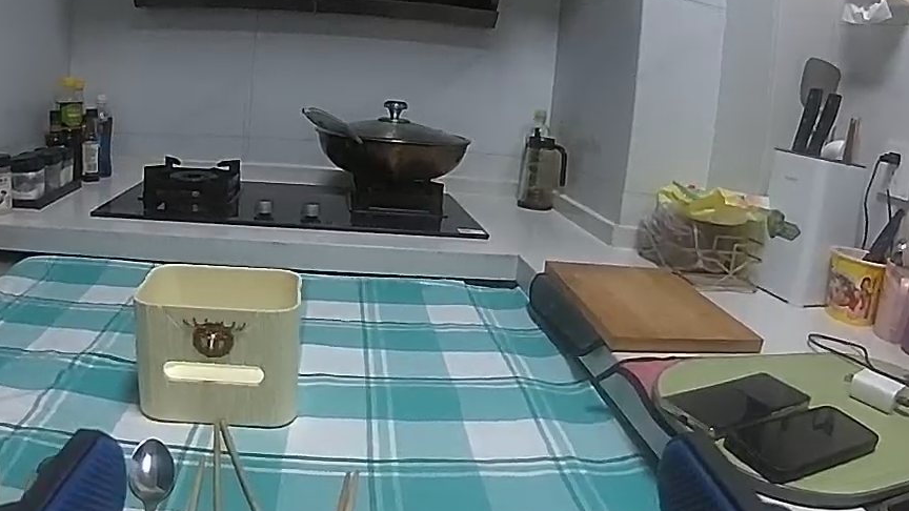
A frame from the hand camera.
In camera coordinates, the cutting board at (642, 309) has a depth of 30.8 inches.
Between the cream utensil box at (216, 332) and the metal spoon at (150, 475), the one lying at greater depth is the cream utensil box.
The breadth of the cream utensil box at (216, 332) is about 6.1 inches.
